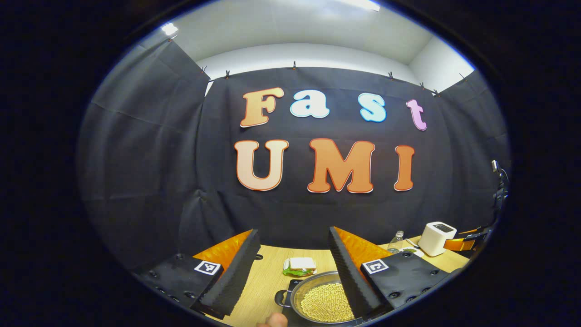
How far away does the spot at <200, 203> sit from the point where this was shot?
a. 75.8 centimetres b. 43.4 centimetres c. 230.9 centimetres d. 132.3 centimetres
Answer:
a
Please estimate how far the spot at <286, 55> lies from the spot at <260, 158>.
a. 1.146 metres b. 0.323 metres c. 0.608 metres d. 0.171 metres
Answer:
a
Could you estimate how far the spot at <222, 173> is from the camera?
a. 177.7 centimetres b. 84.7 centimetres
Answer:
b
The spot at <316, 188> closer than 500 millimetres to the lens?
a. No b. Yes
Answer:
a
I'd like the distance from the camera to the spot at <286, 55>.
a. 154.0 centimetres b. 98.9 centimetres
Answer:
b
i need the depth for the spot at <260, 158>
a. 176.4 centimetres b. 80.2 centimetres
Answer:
b
